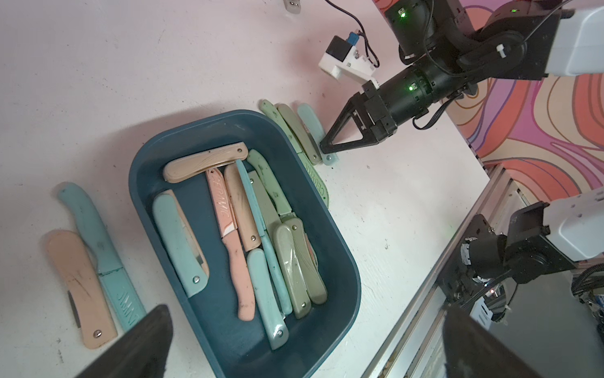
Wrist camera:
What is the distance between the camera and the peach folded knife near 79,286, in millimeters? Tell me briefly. Roughly 234 mm from the viewpoint.
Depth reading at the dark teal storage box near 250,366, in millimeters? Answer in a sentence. I'd estimate 275 mm.
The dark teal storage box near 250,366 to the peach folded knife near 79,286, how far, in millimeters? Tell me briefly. About 165 mm, straight-line.
